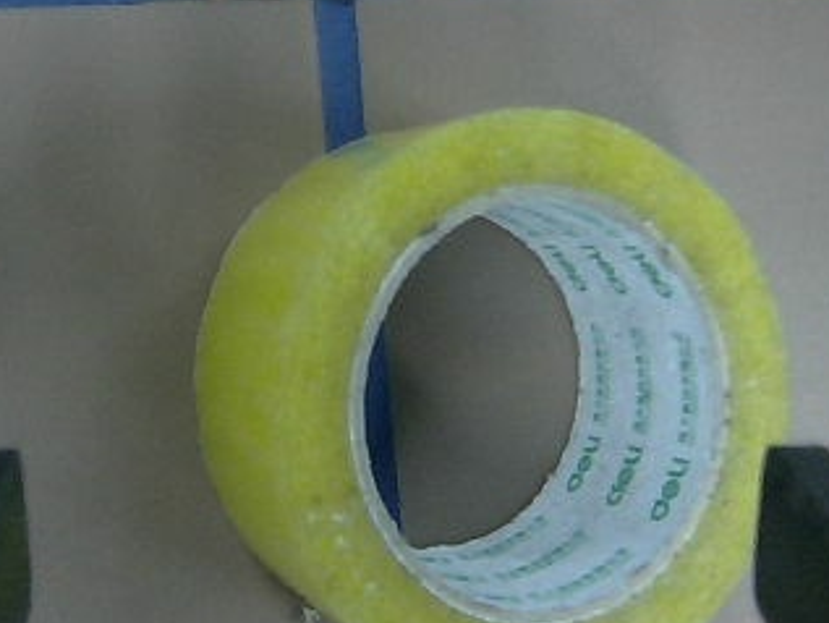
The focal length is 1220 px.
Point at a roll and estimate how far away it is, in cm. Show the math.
Location: (555, 608)
Opposite edges: (329, 614), (677, 162)
Apparent size = sqrt((677 - 329)^2 + (614 - 162)^2) = 570 px
True size: about 10.9 cm
Distance from the camera = focal length * true size / apparent size = 1220 * 10.9 / 570 = 23.3 cm
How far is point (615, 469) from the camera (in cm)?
26.5
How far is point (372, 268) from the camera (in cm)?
21.9
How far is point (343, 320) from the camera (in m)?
0.216
